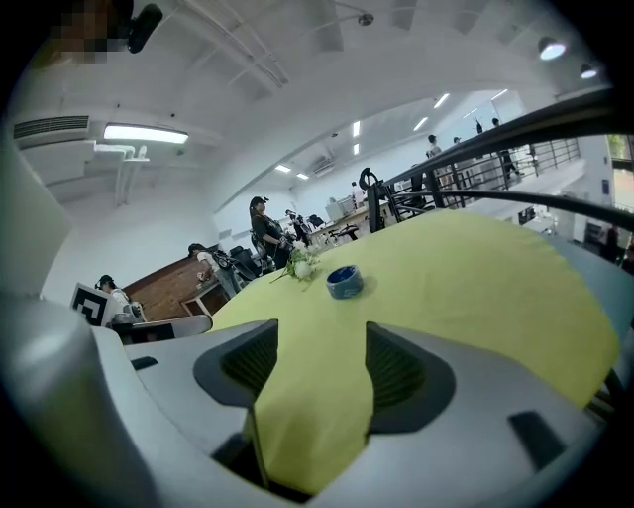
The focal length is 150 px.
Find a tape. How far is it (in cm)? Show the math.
Position in the image: (344, 283)
Edge pixels: (328, 291), (360, 275)
Size in pixels = sqrt((360 - 328)**2 + (291 - 275)**2) = 36 px
Actual size ~ 8.3 cm
Distance = focal length * actual size / size in pixels = 150 * 8.3 / 36 = 34.6 cm
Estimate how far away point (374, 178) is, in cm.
117.2
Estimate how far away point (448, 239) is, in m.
0.339
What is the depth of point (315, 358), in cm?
21.3
